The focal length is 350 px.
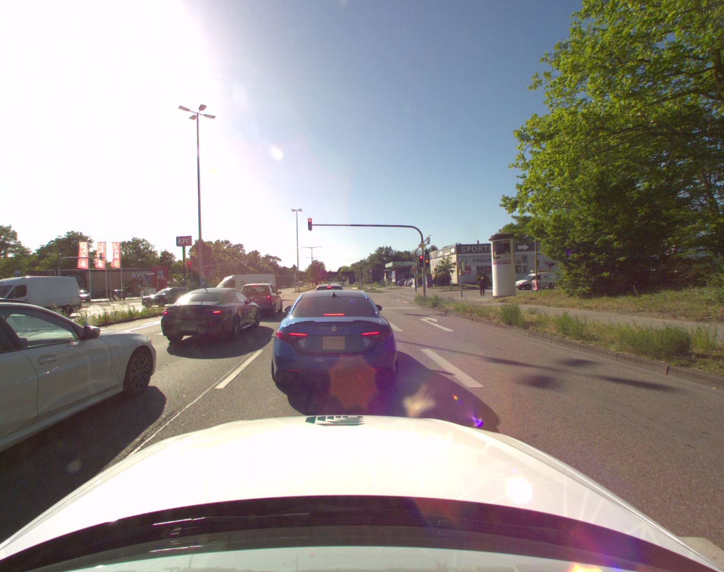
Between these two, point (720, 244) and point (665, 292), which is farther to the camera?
point (665, 292)

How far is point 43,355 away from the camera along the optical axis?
10.00 feet

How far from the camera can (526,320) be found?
11.7 meters

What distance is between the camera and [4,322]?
2.88m

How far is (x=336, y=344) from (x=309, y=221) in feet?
67.3

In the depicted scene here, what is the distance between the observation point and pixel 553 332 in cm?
957

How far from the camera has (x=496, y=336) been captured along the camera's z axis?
1009cm

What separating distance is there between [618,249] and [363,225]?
14493mm

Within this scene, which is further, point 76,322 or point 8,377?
point 76,322

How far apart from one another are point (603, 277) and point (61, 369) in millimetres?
17680

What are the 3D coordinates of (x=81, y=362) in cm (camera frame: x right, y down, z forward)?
(-303, 81, 352)

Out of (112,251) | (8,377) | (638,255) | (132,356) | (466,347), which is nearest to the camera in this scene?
(8,377)

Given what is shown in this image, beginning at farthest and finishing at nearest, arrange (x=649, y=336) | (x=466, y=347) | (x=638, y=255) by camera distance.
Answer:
(x=638, y=255)
(x=466, y=347)
(x=649, y=336)

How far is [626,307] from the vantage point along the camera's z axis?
42.3ft

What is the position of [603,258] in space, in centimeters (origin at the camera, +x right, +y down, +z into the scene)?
(938, -107, 1485)

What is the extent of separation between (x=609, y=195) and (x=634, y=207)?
120 cm

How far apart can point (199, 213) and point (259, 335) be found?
18.6 m

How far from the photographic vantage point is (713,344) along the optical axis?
7.14 metres

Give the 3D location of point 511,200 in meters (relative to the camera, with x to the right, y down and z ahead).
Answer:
(10.14, -5.86, 25.37)

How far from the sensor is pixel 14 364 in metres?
2.76

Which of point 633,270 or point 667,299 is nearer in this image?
point 667,299

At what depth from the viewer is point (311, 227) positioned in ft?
79.5

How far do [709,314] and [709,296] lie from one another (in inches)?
52.7
